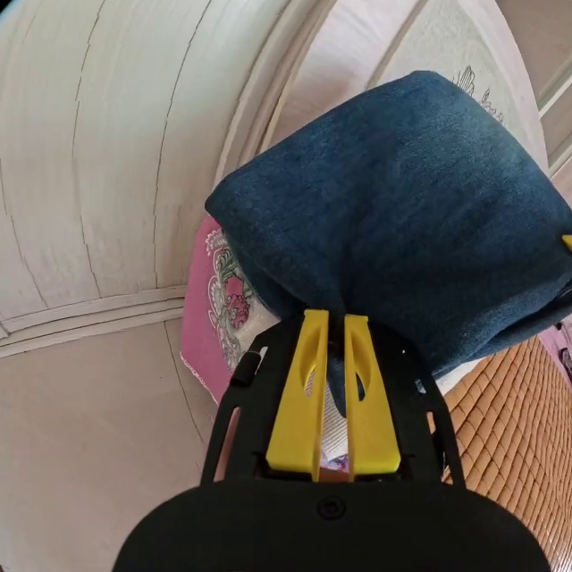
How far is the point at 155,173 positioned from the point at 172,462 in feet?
2.22

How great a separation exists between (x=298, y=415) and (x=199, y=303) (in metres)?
0.38

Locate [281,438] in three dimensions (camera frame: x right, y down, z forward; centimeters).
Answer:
(-0.3, 4.3, 6.4)

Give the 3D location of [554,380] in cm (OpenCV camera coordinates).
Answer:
(81.8, 28.2, 43.8)

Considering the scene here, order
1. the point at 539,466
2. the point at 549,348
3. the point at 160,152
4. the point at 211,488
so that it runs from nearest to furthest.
the point at 211,488 < the point at 539,466 < the point at 160,152 < the point at 549,348

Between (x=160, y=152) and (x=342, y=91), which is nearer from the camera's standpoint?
(x=342, y=91)

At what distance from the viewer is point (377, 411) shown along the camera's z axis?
2.63 inches

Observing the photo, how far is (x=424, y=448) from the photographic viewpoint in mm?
53

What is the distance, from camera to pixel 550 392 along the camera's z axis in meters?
0.38

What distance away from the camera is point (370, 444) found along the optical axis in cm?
5.8

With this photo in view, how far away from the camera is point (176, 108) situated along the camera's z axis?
412 mm

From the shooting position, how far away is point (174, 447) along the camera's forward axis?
1.812ft

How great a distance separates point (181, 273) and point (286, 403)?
0.76 m

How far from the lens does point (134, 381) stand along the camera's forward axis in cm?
63.3

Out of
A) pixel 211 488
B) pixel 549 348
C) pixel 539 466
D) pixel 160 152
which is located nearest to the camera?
pixel 211 488

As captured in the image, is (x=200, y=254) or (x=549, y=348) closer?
(x=200, y=254)

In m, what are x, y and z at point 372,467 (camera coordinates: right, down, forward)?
(0.021, 0.049, 0.053)

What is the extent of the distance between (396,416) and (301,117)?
0.41 meters

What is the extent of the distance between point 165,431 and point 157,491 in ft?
0.53

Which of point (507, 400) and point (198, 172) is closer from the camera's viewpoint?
point (507, 400)

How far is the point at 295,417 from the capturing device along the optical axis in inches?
2.73

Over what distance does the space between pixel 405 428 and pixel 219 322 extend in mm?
323

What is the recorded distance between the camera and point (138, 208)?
21.24 inches
